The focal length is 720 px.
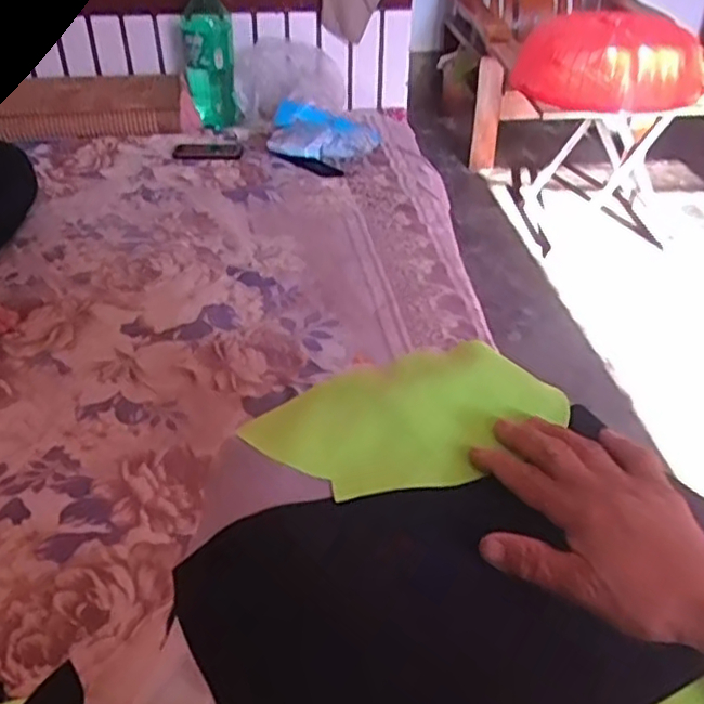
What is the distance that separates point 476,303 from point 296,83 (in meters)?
0.708

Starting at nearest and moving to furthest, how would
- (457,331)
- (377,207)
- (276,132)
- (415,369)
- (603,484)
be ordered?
1. (603,484)
2. (415,369)
3. (457,331)
4. (377,207)
5. (276,132)

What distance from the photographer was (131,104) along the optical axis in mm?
1439

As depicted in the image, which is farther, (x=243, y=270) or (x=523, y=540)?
(x=243, y=270)

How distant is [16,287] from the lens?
1.039m

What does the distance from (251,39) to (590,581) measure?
4.639 feet

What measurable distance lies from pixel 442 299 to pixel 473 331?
0.226 ft

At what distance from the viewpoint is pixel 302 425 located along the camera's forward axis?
0.447 metres

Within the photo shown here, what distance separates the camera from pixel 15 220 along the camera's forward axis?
1184 mm

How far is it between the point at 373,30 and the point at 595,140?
1.200 metres

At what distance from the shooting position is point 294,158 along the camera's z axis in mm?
1383

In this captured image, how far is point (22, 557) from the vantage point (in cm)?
67.7

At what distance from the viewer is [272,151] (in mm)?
1393

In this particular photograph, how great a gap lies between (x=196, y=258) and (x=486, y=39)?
189.7cm

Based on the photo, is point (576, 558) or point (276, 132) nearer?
point (576, 558)

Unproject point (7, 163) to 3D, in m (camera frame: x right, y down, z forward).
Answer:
(-0.569, -0.312, 1.185)

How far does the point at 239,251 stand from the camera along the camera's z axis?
1.144m

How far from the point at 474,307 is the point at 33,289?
2.088 feet

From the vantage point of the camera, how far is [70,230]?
3.905 feet

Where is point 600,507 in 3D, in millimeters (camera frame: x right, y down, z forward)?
(125, 78, 362)

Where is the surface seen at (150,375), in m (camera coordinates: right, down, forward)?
(-0.252, 0.029, 0.898)

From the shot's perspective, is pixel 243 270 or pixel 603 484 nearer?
pixel 603 484

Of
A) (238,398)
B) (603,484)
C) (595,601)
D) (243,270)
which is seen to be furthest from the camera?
(243,270)
